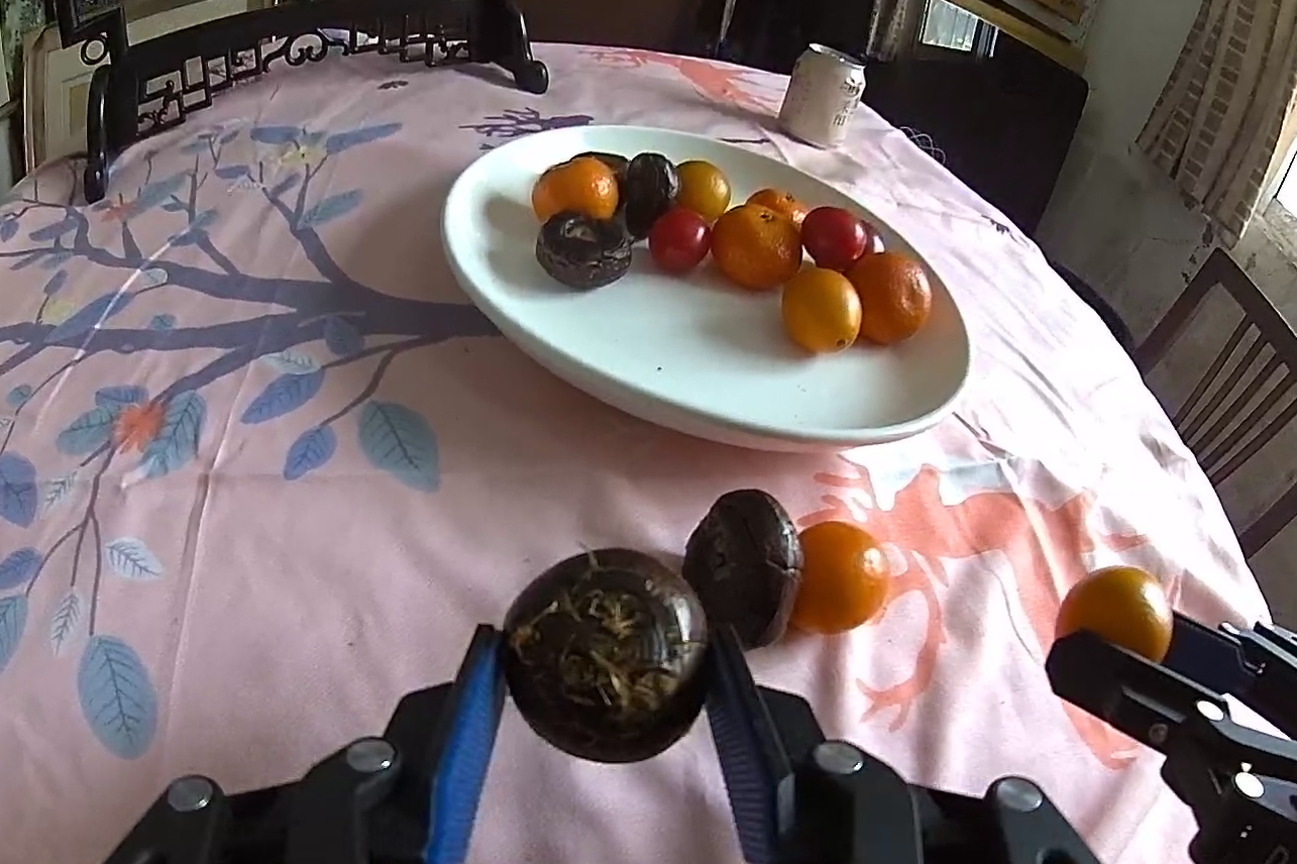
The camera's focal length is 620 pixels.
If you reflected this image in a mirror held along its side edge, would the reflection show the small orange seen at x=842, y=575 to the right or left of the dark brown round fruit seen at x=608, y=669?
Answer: Left
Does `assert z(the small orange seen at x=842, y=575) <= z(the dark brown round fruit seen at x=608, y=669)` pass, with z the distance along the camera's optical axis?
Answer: No
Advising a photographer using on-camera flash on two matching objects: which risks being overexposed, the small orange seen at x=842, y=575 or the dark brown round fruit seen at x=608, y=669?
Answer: The dark brown round fruit
